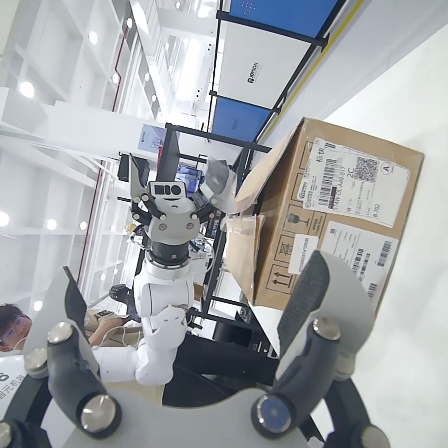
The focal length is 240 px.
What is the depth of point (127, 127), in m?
3.89
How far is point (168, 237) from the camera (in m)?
0.33
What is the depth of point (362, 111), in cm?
43.2
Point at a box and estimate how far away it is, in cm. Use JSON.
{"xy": [273, 240], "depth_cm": 30.1}
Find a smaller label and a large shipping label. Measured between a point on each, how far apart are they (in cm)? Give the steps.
Smaller label: at (353, 248), depth ≈ 29.8 cm
Large shipping label: at (353, 181), depth ≈ 29.1 cm
Gap across the image ≈ 8.5 cm
Depth gap = 29.8 − 29.1 = 0.7 cm
Total distance = √(gap across the image² + depth gap²) = √(8.5² + 0.7²) = 8.5 cm
